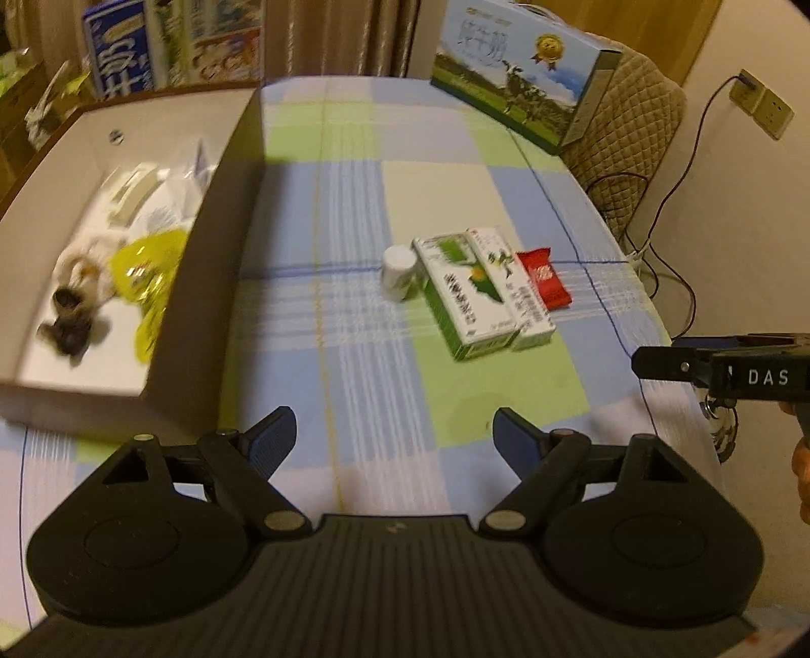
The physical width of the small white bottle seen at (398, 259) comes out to 1.0 inches.
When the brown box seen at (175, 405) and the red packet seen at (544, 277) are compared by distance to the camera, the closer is the brown box.
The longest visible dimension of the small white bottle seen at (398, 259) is 2.0 inches.
